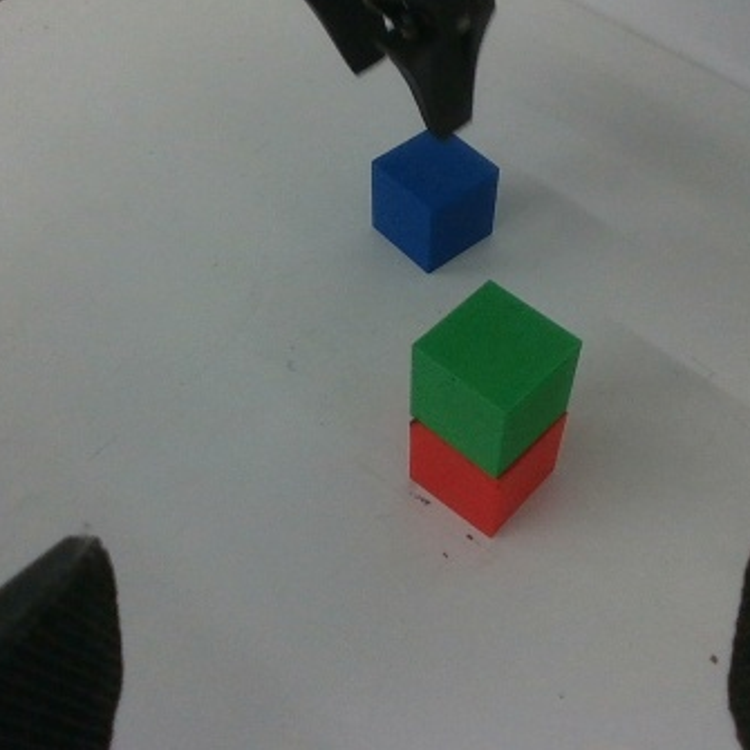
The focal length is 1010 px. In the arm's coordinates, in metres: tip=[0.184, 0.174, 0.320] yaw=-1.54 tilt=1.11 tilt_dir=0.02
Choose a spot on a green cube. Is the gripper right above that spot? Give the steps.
Green cube: pixel (493, 359)
Going straight down, the gripper lands: below the picture
Offset right in the picture ≈ 0.045 m
Offset up in the picture ≈ 0.217 m
Picture right, in the arm's axes = (cos(yaw), sin(yaw)) = (cos(-1.54), sin(-1.54)) = (0.031, -1.000)
Picture up, in the arm's axes = (-sin(yaw), cos(yaw)) = (1.000, 0.031)
Move = offset right × picture right + offset up × picture up = 0.045 × (0.031, -1.000) + 0.217 × (1.000, 0.031) = (0.218, -0.038) m
Goal = tip + move = (0.184, 0.174) + (0.218, -0.038) = (0.402, 0.136) m
Distance to move = √(0.218² + (-0.038)²) = 0.221 m
Lined up (within 0.02 m)? 0.221 ≥ 0.02, so no
